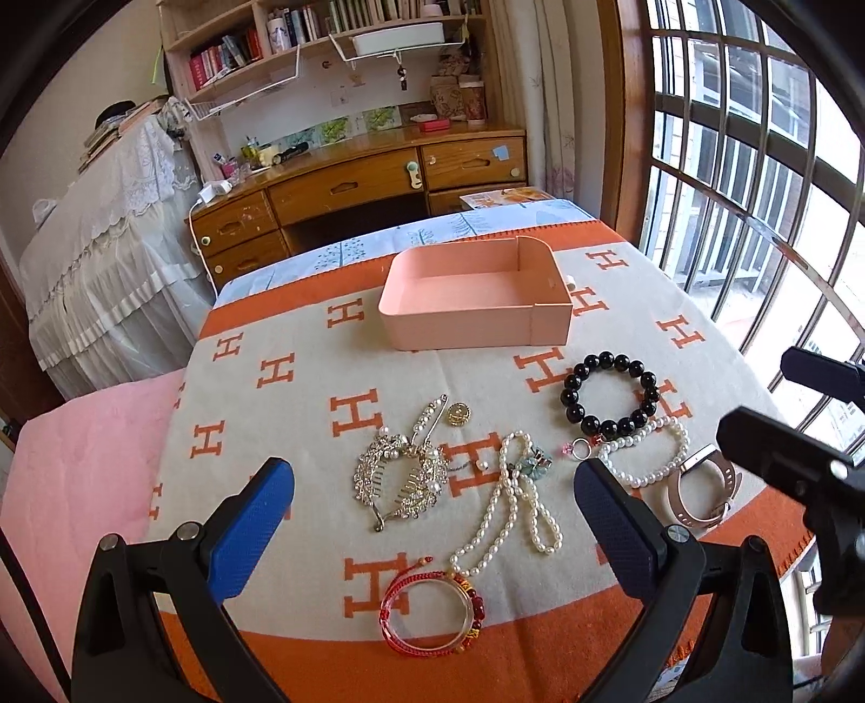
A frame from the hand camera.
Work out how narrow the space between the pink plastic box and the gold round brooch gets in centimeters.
6.5
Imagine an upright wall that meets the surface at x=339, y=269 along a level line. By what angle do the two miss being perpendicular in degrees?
0
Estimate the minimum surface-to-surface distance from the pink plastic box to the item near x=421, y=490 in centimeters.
7.2
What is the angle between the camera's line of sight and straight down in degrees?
45
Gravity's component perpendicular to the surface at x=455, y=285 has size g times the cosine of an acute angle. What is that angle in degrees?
2
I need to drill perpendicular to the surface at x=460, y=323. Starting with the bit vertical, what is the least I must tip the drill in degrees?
90
